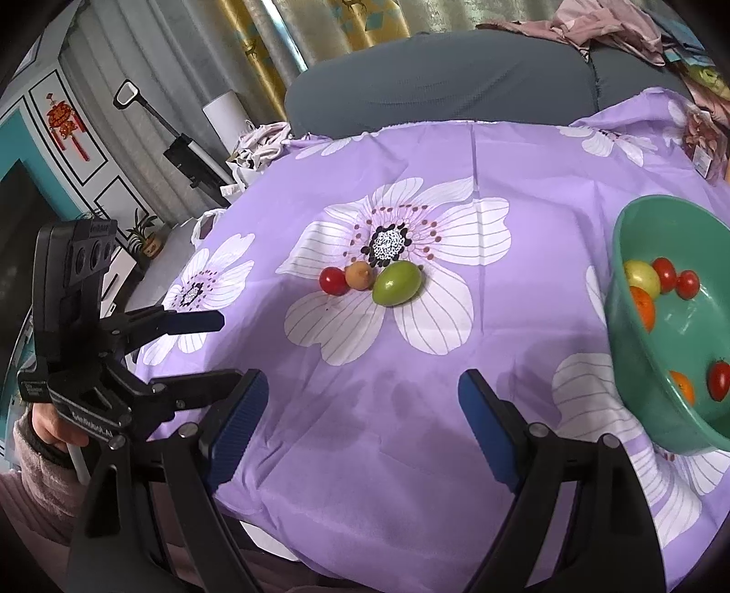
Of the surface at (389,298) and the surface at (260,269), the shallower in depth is the surface at (389,298).
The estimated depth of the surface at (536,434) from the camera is seven centimetres.
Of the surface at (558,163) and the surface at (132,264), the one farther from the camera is the surface at (132,264).
